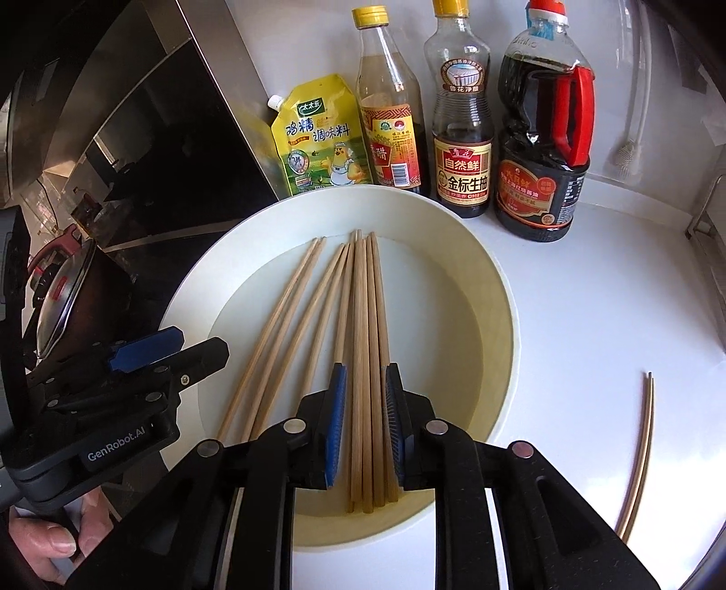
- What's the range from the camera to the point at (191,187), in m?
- 0.347 m
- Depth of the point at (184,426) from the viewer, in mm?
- 188 mm
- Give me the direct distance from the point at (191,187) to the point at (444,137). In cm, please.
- 37.2 cm
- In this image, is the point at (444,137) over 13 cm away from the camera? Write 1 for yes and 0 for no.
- 1
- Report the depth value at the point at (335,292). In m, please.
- 0.249 m
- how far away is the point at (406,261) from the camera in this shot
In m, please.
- 0.252 m
